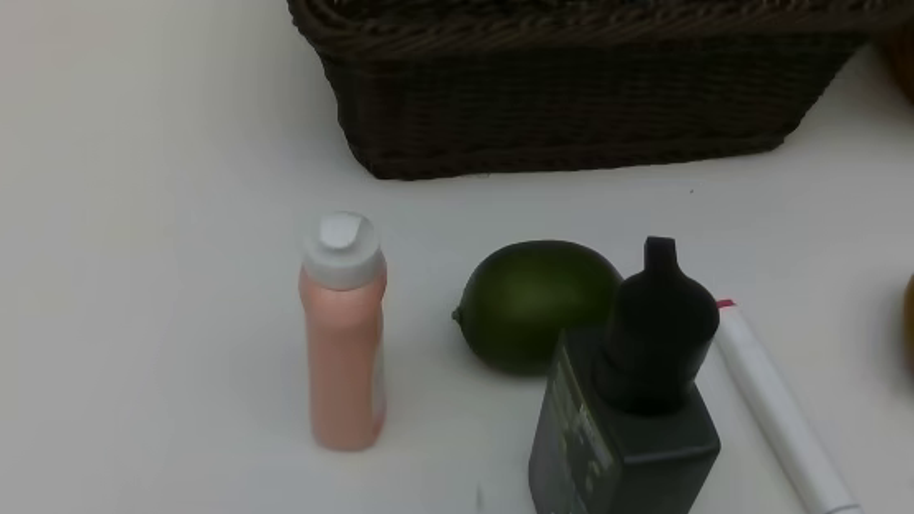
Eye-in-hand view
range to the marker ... 41.0 centimetres
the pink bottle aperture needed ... 2.8 centimetres
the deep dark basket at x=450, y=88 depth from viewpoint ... 48.3 centimetres
